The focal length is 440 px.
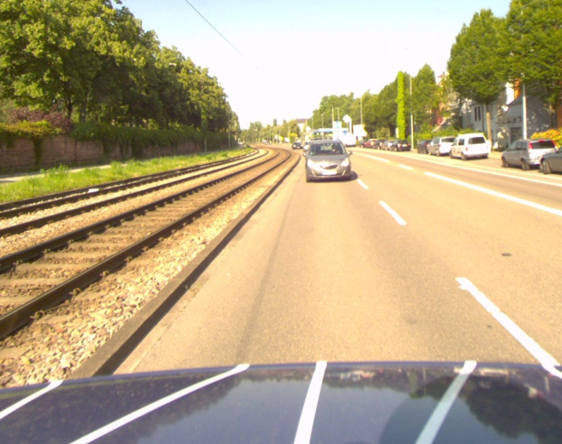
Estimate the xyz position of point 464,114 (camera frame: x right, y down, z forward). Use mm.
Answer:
(21523, -12448, 48076)

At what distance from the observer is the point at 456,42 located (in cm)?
3828

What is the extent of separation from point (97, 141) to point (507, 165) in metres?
26.6

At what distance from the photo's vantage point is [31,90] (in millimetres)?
26075

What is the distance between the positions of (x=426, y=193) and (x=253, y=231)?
604 centimetres

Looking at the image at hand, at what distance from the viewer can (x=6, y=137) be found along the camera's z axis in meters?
22.2

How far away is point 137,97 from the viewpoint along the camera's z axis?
46.5 metres

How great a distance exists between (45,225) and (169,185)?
9226mm

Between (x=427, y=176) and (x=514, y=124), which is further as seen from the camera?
(x=514, y=124)

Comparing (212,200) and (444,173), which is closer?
(212,200)

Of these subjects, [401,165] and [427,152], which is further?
[427,152]

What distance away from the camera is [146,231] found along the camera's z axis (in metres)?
9.55

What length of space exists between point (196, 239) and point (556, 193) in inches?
386

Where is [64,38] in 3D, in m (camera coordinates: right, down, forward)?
(-13.03, -11.22, 26.63)

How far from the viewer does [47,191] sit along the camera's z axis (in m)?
14.5

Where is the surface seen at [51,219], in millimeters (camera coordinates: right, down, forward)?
(-5515, -165, 11544)

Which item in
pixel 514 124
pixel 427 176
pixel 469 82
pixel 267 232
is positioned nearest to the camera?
pixel 267 232

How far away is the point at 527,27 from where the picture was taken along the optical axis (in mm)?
24800

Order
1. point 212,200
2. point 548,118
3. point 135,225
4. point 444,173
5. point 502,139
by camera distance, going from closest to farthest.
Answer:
point 135,225
point 212,200
point 444,173
point 548,118
point 502,139

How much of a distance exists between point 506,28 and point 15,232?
30690 millimetres

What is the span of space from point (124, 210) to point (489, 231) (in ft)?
30.0

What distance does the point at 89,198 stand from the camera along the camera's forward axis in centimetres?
1462

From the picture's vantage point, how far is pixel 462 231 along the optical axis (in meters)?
7.48
